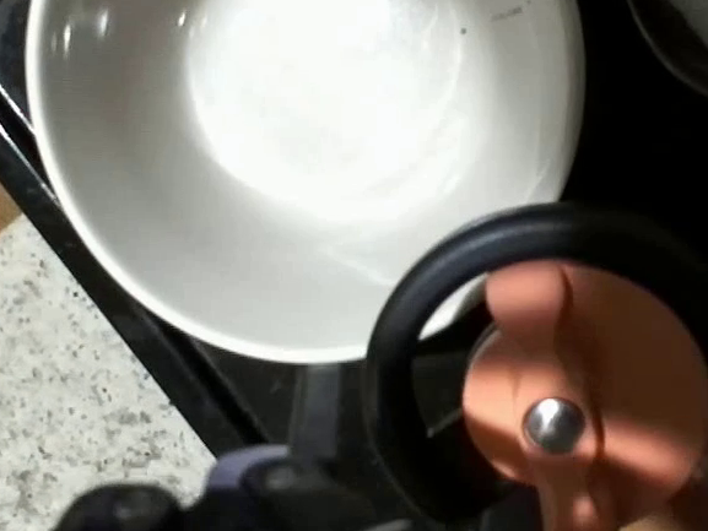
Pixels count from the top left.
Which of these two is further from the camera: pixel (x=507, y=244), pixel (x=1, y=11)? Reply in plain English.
Comparing pixel (x=1, y=11) and pixel (x=507, y=244), the more distant object is pixel (x=1, y=11).
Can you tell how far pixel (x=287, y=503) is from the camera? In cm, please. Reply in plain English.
In this image, the depth of pixel (x=287, y=503) is roughly 11.4 centimetres.
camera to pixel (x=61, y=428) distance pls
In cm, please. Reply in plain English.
The photo places pixel (x=61, y=428) at a depth of 44.6 centimetres.
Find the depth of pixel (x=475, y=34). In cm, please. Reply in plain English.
The camera sees pixel (x=475, y=34) at a depth of 30.4 centimetres.
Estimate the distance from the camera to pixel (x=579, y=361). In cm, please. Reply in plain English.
Seen from the camera, pixel (x=579, y=361) lies at a depth of 18.3 centimetres.
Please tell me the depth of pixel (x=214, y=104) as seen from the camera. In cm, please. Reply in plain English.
The estimated depth of pixel (x=214, y=104) from the camera is 32.6 centimetres.
